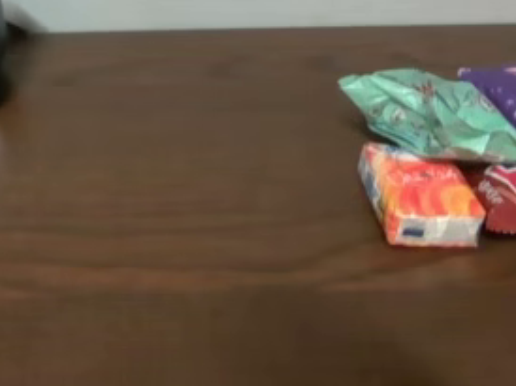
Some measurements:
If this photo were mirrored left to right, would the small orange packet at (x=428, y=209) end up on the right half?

no

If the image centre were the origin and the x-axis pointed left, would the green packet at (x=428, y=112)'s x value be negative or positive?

negative

